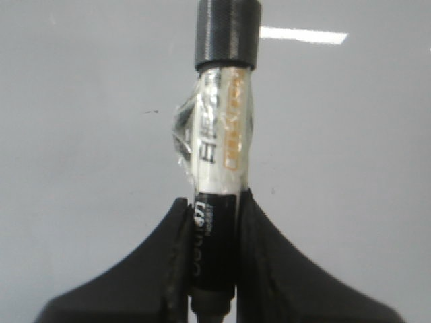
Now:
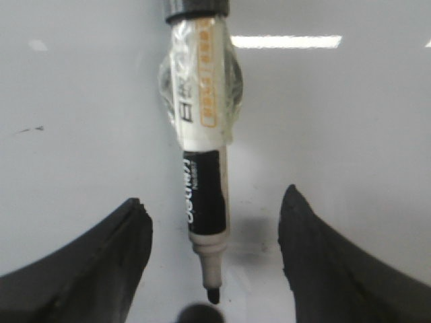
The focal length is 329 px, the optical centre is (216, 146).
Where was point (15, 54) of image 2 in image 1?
[149, 74]
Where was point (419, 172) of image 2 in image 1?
[363, 154]
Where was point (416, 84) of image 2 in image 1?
[363, 104]
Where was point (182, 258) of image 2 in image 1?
hidden
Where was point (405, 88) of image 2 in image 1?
[357, 106]
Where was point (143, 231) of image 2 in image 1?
on the gripper
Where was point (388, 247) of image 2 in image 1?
[343, 197]
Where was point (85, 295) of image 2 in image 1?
on the gripper
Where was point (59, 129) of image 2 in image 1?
[166, 115]
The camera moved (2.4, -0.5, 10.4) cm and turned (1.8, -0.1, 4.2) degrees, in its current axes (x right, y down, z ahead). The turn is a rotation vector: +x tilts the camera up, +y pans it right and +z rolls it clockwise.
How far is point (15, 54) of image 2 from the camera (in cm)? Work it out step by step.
Same point in image 1: (149, 74)
Lens distortion: small
Corrected for the turn = (149, 74) rotated by (-1.8, 0.1, -4.2) degrees = (145, 90)
Shift in x = 145 - 15 = 130 px
Pixels from centre = 145 - 216 = -71 px
Depth = (focal length * move right - pixels from centre * move ahead) / shift = (329 * 2.4 - (-71) * 10.4) / 130 = (789.6 - (-738.4)) / 130 = 1528 / 130 = 11.8 cm
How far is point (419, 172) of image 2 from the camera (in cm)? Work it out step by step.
Same point in image 1: (363, 154)
Lens distortion: small
Corrected for the turn = (363, 154) rotated by (-1.8, 0.1, -4.2) degrees = (364, 154)
Shift in x = 364 - 419 = -55 px
Pixels from centre = 364 - 216 = 148 px
Depth = (focal length * move right - pixels from centre * move ahead) / shift = (329 * 2.4 - 148 * 10.4) / (-55) = (789.6 - 1539.2) / (-55) = -749.6 / (-55) = 13.6 cm
